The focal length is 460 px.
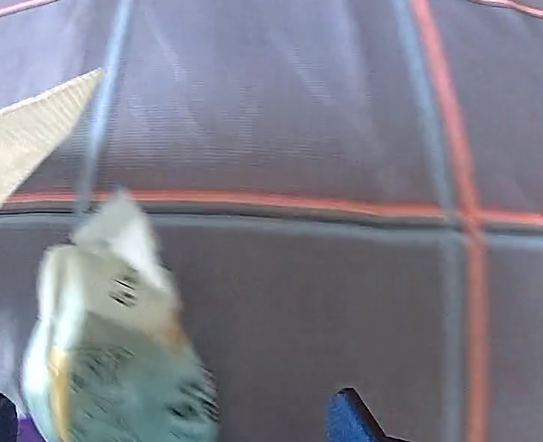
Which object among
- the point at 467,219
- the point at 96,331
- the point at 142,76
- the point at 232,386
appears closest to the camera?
the point at 96,331

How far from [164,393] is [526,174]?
19.1cm

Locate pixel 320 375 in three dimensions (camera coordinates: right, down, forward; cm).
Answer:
(2.0, 5.9, 17.2)

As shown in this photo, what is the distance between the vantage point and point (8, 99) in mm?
227

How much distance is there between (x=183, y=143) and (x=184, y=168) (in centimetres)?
1.3

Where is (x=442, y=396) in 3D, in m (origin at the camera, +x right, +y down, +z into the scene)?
(0.072, 0.067, 0.168)

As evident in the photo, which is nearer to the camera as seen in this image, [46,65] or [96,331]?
[96,331]

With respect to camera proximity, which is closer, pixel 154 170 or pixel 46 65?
pixel 154 170

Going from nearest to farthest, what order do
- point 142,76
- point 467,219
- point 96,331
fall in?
point 96,331 < point 467,219 < point 142,76

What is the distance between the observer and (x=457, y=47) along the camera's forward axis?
23.2 centimetres

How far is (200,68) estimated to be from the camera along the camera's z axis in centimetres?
22.7

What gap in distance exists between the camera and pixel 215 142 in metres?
0.210

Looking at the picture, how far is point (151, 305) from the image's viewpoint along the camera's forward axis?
0.461 feet

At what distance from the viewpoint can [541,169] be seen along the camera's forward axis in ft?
0.668

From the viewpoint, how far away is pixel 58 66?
0.233 metres

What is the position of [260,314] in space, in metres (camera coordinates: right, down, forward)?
(-0.004, 0.037, 0.181)

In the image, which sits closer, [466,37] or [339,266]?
[339,266]

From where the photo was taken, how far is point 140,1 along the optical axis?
0.817ft

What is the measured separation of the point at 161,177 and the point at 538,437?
205mm

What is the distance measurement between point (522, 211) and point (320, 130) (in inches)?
4.07

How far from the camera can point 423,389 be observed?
0.169 metres

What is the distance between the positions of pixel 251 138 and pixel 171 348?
10.7 centimetres

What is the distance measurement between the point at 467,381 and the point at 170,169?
158 mm
